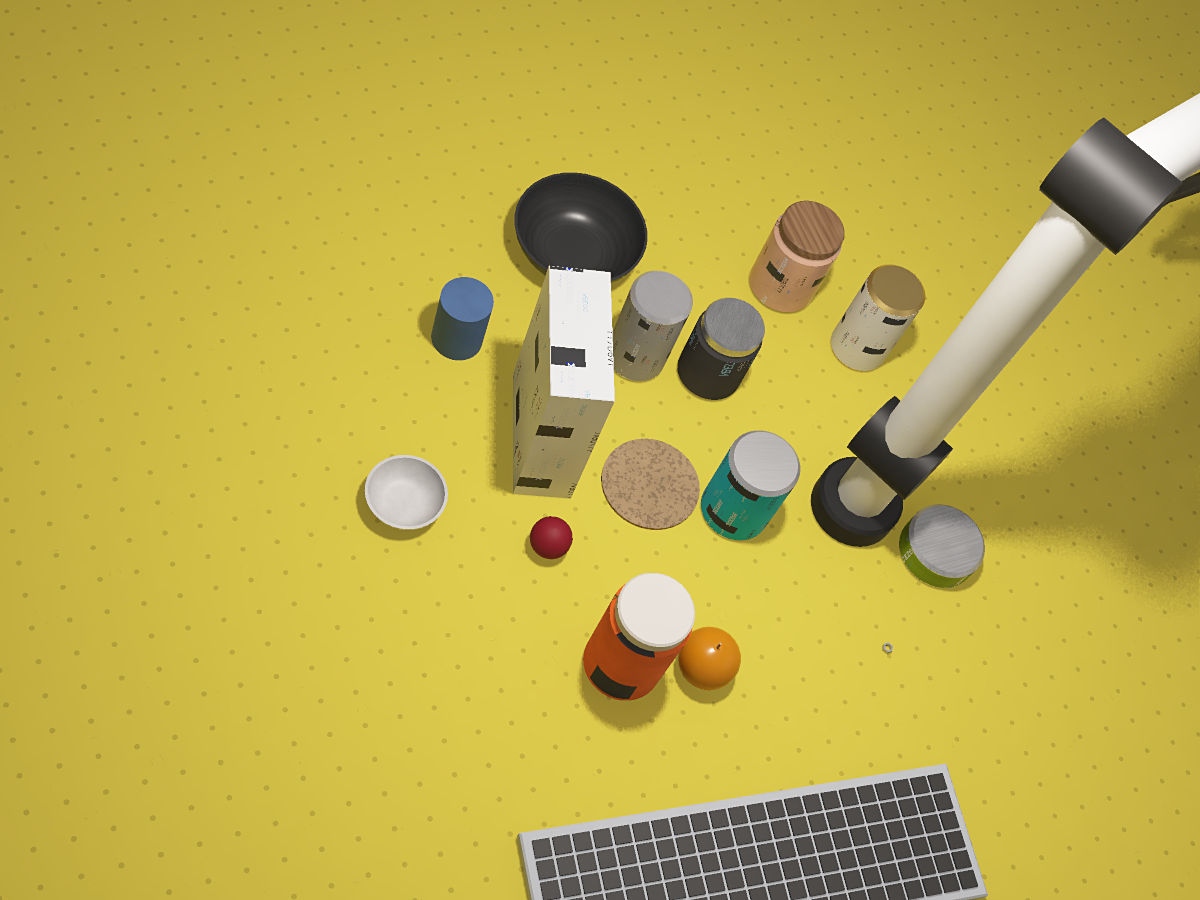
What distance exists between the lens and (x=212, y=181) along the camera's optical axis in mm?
1700

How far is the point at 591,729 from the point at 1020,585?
50.7cm

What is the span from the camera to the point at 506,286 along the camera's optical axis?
1719 mm

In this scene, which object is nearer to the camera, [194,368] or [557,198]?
[194,368]

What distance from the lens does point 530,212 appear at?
1.744 meters

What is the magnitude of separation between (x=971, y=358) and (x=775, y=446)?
25.2 centimetres

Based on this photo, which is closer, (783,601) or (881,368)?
(783,601)

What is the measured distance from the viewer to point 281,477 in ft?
5.091

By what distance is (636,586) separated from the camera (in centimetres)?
142.1

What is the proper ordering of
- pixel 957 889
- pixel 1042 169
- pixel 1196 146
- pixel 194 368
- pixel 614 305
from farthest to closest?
pixel 1042 169 → pixel 614 305 → pixel 194 368 → pixel 957 889 → pixel 1196 146

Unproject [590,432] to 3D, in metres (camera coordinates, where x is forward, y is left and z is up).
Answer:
(1.490, 0.009, 0.017)

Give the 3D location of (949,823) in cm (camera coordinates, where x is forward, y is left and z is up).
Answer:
(151.4, -33.6, -35.9)

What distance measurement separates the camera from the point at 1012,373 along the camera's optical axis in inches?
71.49

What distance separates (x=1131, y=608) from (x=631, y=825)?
62.3 cm

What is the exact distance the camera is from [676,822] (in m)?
1.455

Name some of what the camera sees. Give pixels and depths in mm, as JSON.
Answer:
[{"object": "can", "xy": [941, 546], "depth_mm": 1640}]

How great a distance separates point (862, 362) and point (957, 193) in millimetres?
319

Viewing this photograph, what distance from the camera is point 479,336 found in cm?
163.3
